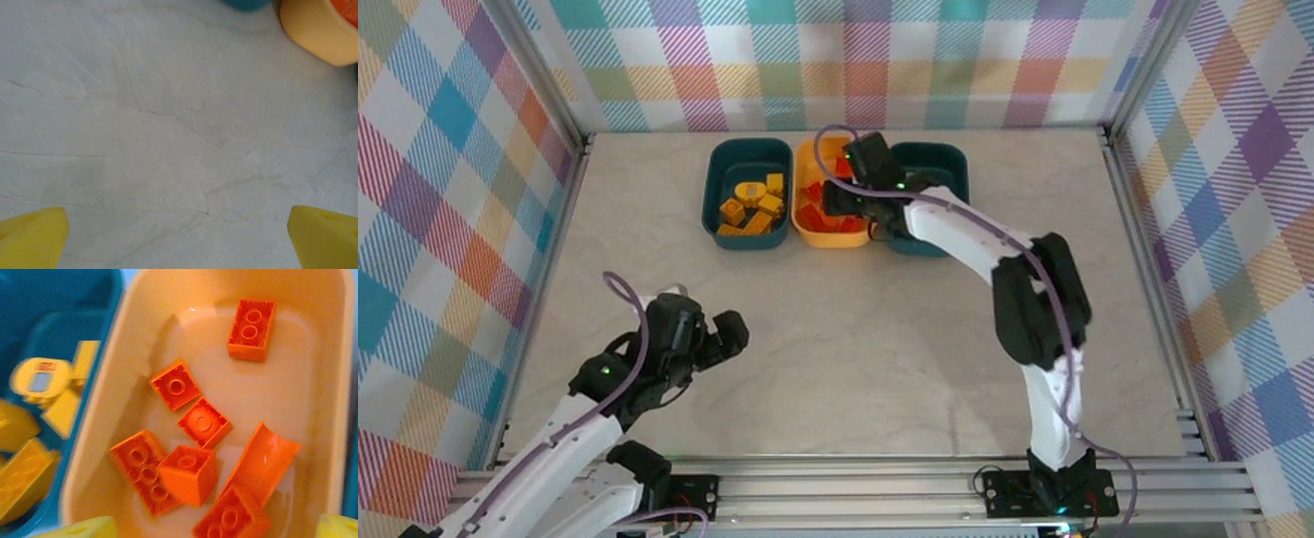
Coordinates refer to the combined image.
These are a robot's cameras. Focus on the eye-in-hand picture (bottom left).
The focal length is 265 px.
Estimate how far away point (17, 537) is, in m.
0.166
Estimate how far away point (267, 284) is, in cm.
21.4
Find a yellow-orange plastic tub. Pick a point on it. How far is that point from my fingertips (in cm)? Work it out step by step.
Where the fingertips would meet: pixel (216, 529), depth: about 9.3 cm
Yellow-orange plastic tub: pixel (111, 402), depth: about 19.5 cm
Forward = object depth - fingertip depth = 19.5 - 9.3 = 10.2 cm
Right of the fingertips: about -7.6 cm
Down from the fingertips: about -5.5 cm
Total distance = sqrt(forward^2 + right^2 + down^2) = sqrt(10.2^2 + (-7.6)^2 + (-5.5)^2) = 13.9 cm
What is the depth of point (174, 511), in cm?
21.1
